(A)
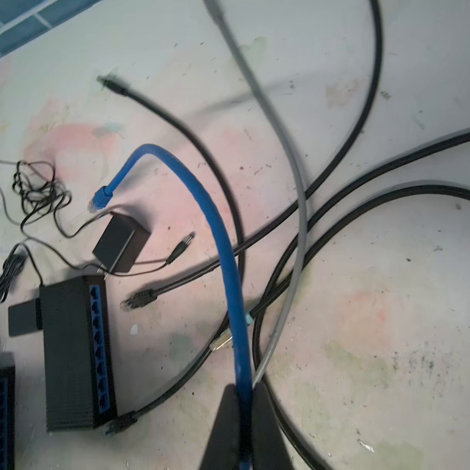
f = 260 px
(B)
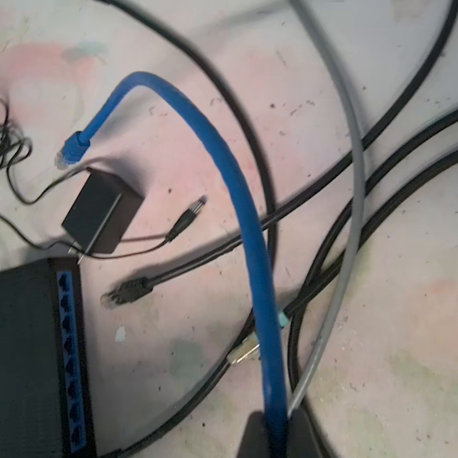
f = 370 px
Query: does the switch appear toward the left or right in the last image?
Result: Left.
